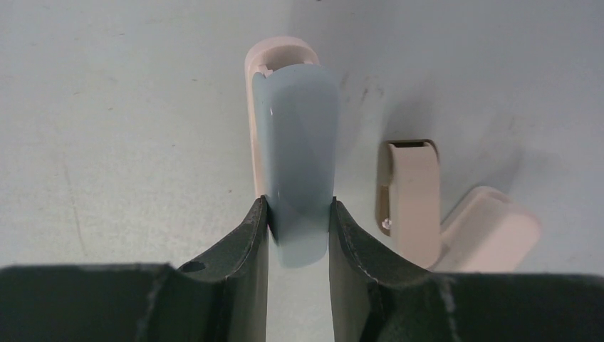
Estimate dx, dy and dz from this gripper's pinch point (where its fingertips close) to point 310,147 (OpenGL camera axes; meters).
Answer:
(0.004, 0.026, 0.035)

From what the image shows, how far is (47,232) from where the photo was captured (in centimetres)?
20.6

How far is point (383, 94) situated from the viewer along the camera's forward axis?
173mm

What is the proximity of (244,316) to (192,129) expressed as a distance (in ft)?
0.459

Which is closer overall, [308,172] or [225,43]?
[308,172]

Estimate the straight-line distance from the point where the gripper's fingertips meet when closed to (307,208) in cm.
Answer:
2.0

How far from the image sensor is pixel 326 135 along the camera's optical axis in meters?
0.113

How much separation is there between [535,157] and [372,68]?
117 mm

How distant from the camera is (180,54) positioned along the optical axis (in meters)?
0.166

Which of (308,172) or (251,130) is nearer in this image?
(308,172)

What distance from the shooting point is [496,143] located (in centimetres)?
18.4

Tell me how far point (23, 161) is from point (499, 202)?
283mm

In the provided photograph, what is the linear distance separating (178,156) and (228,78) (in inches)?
2.25

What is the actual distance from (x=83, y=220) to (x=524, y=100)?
0.285m

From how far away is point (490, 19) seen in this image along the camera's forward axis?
159 mm

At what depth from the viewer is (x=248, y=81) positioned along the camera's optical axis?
0.147 meters

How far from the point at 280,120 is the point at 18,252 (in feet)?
0.756

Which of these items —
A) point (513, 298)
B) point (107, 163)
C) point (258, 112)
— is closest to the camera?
point (513, 298)

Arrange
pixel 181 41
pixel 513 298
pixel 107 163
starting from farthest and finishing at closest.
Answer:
pixel 107 163 → pixel 181 41 → pixel 513 298

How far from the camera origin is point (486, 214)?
17.0 centimetres

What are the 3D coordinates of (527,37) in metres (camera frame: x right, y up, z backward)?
(0.119, 0.071, -0.162)

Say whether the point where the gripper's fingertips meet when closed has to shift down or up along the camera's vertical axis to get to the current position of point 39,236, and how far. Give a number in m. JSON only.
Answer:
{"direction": "down", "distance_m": 0.028}

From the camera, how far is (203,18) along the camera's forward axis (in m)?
0.159

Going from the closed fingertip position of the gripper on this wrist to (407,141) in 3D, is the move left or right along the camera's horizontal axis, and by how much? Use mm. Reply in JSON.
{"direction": "right", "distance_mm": 61}

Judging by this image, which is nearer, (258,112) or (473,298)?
(473,298)

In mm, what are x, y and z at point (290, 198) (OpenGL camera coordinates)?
(-6, -11, -125)

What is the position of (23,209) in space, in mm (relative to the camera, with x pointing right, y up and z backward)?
(-184, -25, -200)
